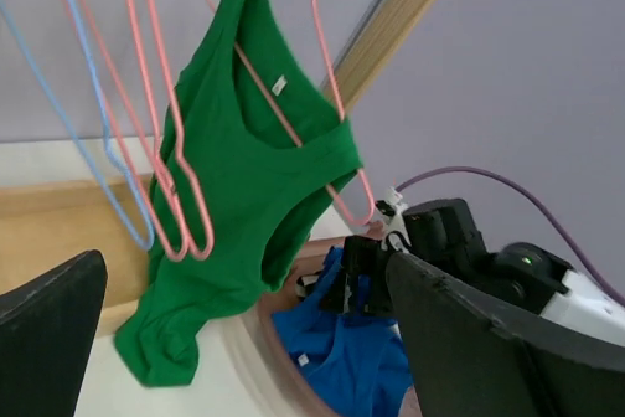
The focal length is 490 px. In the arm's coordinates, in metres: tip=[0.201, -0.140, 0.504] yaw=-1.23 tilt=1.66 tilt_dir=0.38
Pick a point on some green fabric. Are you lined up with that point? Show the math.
Green fabric: at (263, 183)
Spot straight below the gripper: below the picture
Gap right in the picture ≈ 0.105 m
Gap up in the picture ≈ 0.298 m
Picture right, in the arm's axes = (cos(yaw), sin(yaw)) = (cos(-1.23), sin(-1.23)) = (0.334, -0.942)
Picture up, in the arm's axes = (-sin(yaw), cos(yaw)) = (0.942, 0.334)
Move = gap right × picture right + gap up × picture up = 0.105 × (0.334, -0.942) + 0.298 × (0.942, 0.334) = (0.316, 0.001) m
Target = tip + move = (0.201, -0.140) + (0.316, 0.001) = (0.517, -0.139) m
Length of the move = √(0.316² + 0.001²) = 0.316 m
Lined up (within 0.02 m)? 0.316 ≥ 0.02, so no
